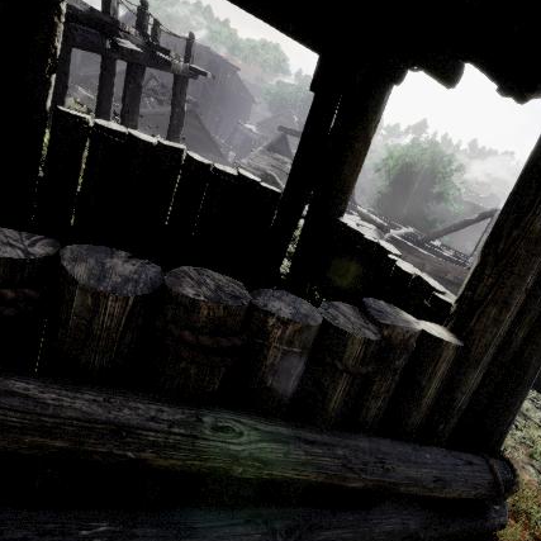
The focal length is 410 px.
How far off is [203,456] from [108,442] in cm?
29

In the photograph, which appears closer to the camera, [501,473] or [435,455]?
[435,455]

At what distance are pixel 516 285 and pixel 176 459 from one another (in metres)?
1.64

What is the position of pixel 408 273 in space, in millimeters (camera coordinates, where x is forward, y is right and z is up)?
(3154, 1117, -28)

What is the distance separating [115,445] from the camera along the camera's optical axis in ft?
3.91

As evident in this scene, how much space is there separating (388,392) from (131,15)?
201 feet

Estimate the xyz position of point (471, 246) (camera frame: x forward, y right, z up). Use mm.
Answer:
(39882, 20786, 2406)

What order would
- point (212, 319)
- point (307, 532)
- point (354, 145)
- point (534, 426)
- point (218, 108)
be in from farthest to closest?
point (218, 108)
point (354, 145)
point (534, 426)
point (307, 532)
point (212, 319)

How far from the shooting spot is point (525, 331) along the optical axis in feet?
6.52

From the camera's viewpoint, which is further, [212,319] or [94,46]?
[94,46]

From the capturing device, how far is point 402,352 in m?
1.64

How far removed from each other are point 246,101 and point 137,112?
55.3 metres

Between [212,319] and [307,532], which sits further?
[307,532]

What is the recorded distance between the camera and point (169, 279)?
131 cm

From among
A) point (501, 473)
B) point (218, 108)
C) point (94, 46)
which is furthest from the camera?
point (218, 108)

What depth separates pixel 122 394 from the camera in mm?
1255

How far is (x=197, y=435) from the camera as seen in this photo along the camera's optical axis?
1283 millimetres

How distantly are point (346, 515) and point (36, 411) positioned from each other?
1326mm

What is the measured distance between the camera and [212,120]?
201ft

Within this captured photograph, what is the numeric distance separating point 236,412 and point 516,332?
155cm

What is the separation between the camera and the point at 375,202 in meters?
34.1

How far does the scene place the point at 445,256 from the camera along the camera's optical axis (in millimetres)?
20885

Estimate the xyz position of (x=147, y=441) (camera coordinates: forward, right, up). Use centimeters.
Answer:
(123, -36, -52)
